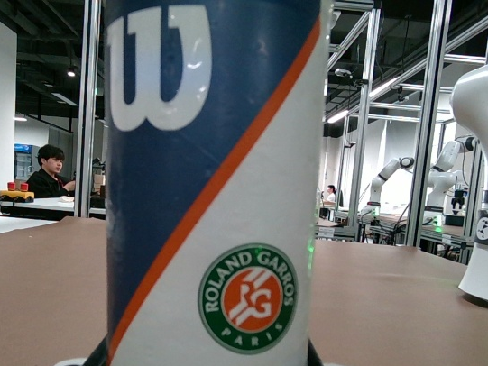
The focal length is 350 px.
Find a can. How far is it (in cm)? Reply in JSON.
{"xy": [210, 216], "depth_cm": 8.4}
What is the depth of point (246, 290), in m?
0.088
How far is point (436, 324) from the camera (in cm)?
44.9
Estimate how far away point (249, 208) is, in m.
0.085
